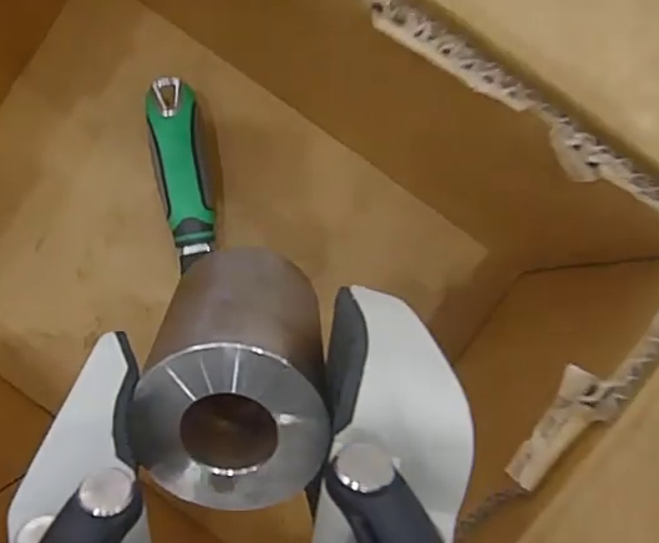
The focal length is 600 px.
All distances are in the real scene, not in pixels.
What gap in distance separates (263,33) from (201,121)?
8.1 centimetres

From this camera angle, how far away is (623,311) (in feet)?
0.709

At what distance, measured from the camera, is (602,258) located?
251 millimetres

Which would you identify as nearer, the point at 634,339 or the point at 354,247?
the point at 634,339

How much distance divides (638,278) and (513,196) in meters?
0.055

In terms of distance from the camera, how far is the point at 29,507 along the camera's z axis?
0.285ft

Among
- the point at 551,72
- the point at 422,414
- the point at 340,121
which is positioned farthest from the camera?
the point at 340,121

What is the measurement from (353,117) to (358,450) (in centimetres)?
21.7

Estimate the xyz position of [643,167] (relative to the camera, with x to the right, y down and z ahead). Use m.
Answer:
(0.092, -0.030, 0.190)

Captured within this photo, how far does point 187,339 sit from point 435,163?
18.1 cm

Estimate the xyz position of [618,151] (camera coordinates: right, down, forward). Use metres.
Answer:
(0.085, -0.034, 0.191)

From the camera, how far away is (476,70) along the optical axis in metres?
0.189

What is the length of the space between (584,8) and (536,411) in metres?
0.132

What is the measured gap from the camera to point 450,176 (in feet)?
0.898

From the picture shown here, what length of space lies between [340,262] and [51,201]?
166mm

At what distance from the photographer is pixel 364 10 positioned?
0.623 feet

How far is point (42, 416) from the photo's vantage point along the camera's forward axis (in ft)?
1.055

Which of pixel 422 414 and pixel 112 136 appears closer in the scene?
pixel 422 414

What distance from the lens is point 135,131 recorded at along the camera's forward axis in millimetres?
330

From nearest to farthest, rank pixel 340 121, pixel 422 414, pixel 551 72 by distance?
pixel 422 414 < pixel 551 72 < pixel 340 121

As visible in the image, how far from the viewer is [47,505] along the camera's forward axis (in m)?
0.087

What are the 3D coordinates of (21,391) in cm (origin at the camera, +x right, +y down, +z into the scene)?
(-17.8, 7.2, 32.7)
